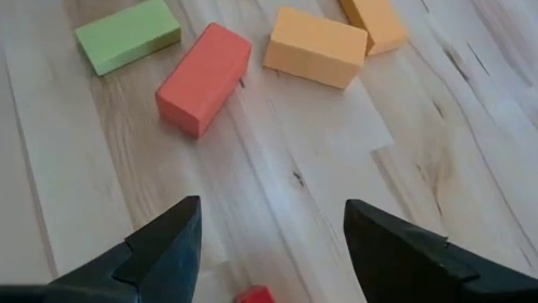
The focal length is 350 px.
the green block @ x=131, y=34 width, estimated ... 3.2 cm.
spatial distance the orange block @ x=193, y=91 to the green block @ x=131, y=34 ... 6.4 cm.
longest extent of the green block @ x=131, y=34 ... 6.0 cm.
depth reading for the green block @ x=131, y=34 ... 22.2 cm.
